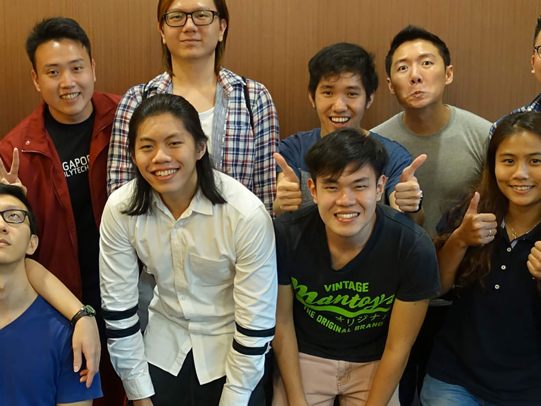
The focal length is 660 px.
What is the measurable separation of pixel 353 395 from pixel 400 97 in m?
1.06

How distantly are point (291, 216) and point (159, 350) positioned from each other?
0.58 metres

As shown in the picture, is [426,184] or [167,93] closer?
[167,93]

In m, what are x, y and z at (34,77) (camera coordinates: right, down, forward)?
(-0.88, -0.47, 2.34)

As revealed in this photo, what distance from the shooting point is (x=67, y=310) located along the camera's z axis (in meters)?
1.83

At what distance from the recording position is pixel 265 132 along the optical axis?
2.32 metres

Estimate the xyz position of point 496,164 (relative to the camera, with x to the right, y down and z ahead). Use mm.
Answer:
(665, -117, 2088)

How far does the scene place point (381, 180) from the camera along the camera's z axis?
78.5 inches

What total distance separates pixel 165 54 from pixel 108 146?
1.33ft

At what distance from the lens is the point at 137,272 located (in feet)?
6.53

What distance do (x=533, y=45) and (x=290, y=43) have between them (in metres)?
0.92

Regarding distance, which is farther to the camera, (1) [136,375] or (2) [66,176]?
(2) [66,176]

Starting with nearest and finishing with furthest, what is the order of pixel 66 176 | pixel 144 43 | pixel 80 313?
pixel 80 313, pixel 66 176, pixel 144 43

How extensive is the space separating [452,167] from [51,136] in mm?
1447

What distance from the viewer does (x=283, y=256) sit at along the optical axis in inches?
80.2

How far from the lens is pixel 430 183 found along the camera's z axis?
2.47 meters

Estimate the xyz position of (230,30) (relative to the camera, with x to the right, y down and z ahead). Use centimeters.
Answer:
(-17, -73, 277)

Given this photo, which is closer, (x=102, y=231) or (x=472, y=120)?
(x=102, y=231)

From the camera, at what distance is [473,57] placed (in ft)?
9.40

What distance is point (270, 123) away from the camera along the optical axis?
91.9 inches

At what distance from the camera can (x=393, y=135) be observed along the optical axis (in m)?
2.54

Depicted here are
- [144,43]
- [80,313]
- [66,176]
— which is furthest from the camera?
[144,43]

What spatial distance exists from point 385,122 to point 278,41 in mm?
577
